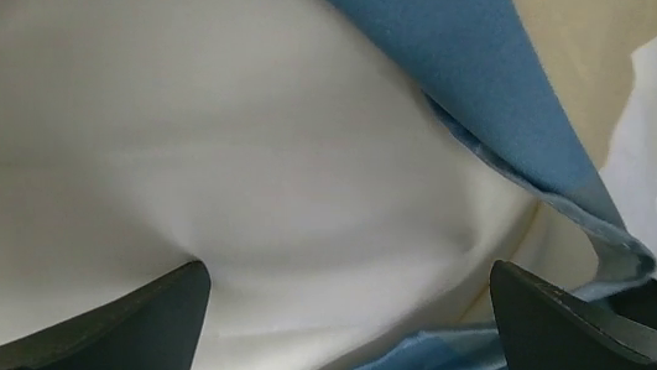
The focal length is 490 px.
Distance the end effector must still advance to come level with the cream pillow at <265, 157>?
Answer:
0.017 meters from the fingertips.
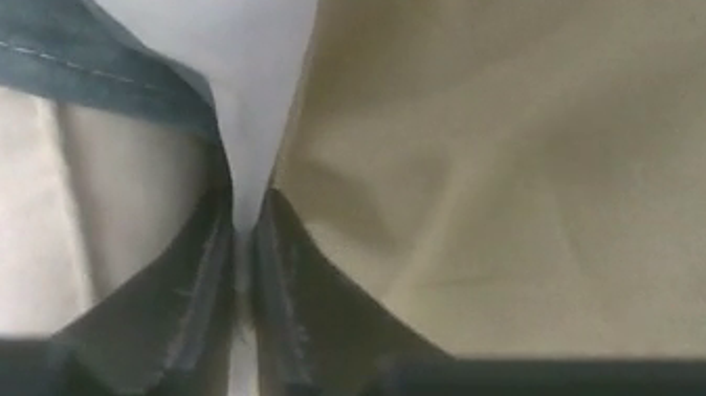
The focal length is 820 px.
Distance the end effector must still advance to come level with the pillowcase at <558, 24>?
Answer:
0.020 meters from the fingertips.
